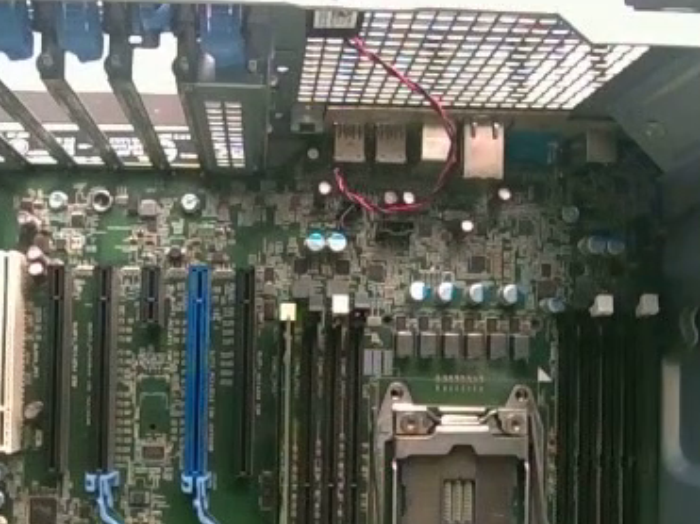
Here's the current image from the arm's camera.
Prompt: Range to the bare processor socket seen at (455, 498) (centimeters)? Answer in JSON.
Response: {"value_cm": 32.5}

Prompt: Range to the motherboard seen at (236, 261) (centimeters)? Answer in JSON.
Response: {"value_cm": 33.0}

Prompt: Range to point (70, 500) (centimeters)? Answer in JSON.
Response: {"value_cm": 30.6}

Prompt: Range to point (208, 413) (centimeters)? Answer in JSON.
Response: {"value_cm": 31.8}

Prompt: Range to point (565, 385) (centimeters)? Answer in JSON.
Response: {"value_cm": 33.8}

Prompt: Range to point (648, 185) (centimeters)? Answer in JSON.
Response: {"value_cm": 35.8}

